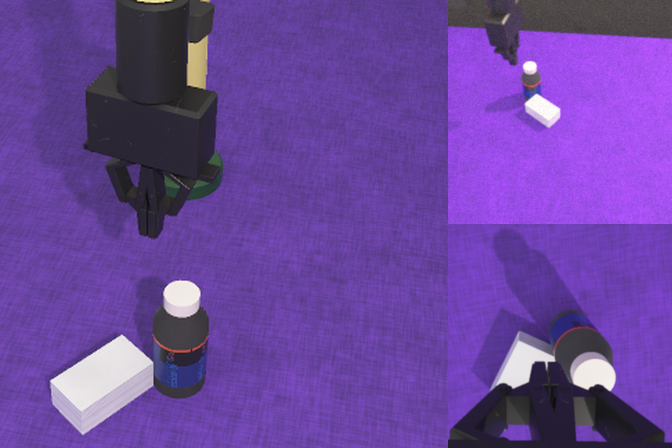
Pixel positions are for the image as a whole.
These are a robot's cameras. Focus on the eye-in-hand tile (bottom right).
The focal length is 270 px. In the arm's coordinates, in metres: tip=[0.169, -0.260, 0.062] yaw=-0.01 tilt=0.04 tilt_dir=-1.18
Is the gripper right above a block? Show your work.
Block: pixel (523, 360)
Where the gripper would land: (536, 311)
Gap right in the picture ≈ -0.015 m
Gap up in the picture ≈ -0.042 m
Picture right, in the arm's axes = (cos(yaw), sin(yaw)) = (cos(-0.01), sin(-0.01)) = (1.000, -0.010)
Picture up, in the arm's axes = (-sin(yaw), cos(yaw)) = (0.010, 1.000)
Move = gap right * picture right + gap up * picture up = -0.015 * (1.000, -0.010) + (-0.042) * (0.010, 1.000) = (-0.015, -0.042) m
Goal = tip + move = (0.169, -0.260) + (-0.015, -0.042) = (0.154, -0.302) m
Length of the move = sqrt((-0.015)^2 + (-0.042)^2) = 0.045 m
Lined up (within 0.02 m)? 0.045 >= 0.02, so no
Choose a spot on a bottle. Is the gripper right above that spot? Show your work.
Bottle: pixel (582, 350)
Where the gripper would land: (536, 311)
Gap right in the picture ≈ 0.031 m
Gap up in the picture ≈ -0.008 m
Picture right, in the arm's axes = (cos(yaw), sin(yaw)) = (cos(-0.01), sin(-0.01)) = (1.000, -0.010)
Picture up, in the arm's axes = (-sin(yaw), cos(yaw)) = (0.010, 1.000)
Move = gap right * picture right + gap up * picture up = 0.031 * (1.000, -0.010) + (-0.008) * (0.010, 1.000) = (0.031, -0.008) m
Goal = tip + move = (0.169, -0.260) + (0.031, -0.008) = (0.200, -0.268) m
Length of the move = sqrt(0.031^2 + (-0.008)^2) = 0.032 m
Lined up (within 0.02 m)? 0.032 >= 0.02, so no
